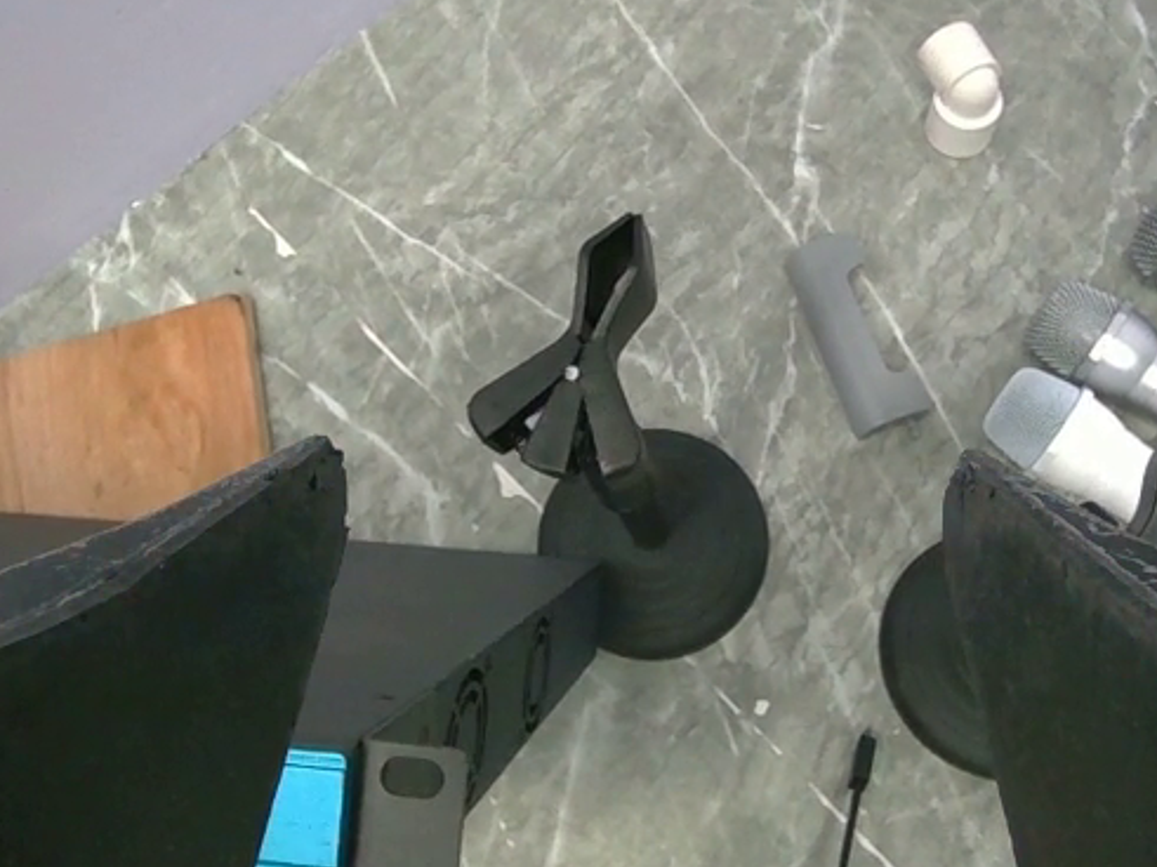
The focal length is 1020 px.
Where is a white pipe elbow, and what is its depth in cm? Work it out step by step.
Location: (962, 85)
Endpoints: (954, 22), (968, 155)
Size in pixels = √((968 − 954)² + (155 − 22)²) = 134 px
True size ≈ 7.1 cm
Depth = focal length × true size / size in pixels = 1020 × 7.1 / 134 = 54.0 cm
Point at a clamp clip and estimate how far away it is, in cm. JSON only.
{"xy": [580, 363], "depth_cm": 28.6}
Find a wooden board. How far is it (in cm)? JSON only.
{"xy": [55, 411], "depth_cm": 52.8}
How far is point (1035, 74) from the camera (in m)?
0.585
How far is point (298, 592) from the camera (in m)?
0.131
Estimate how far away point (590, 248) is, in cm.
29.0
